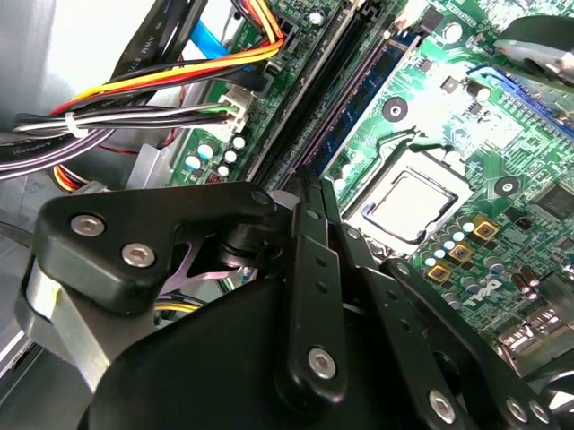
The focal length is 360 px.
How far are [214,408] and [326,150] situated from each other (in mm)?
143

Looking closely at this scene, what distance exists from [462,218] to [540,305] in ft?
0.294

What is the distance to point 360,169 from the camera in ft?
0.608

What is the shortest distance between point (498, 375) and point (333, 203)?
0.079 m

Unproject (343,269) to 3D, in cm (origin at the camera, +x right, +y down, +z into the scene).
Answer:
(1.8, 1.8, 11.0)

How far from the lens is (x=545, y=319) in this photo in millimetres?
223

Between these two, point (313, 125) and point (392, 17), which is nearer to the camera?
point (392, 17)

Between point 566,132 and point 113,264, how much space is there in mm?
195

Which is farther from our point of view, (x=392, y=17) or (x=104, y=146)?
(x=104, y=146)

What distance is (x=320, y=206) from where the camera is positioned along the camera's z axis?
13.6cm

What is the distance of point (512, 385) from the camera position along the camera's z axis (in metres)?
0.085

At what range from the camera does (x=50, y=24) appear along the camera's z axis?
0.176 meters

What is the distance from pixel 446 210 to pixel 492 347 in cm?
12.4

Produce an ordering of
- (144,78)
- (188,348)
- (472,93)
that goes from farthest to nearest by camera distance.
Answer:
1. (472,93)
2. (144,78)
3. (188,348)

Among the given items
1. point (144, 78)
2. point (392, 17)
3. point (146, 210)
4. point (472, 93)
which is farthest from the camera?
point (472, 93)

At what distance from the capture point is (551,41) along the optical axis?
0.329 ft

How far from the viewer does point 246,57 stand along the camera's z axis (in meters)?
0.127

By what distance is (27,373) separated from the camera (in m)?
0.206

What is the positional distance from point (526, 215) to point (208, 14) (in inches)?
7.59

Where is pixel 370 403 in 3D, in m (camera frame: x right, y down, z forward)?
(0.016, 0.037, 0.068)

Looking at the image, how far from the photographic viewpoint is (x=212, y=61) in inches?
4.79

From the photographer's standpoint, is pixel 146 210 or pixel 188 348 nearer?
pixel 188 348

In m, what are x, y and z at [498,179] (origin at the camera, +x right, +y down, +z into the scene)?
(0.111, -0.017, 0.184)
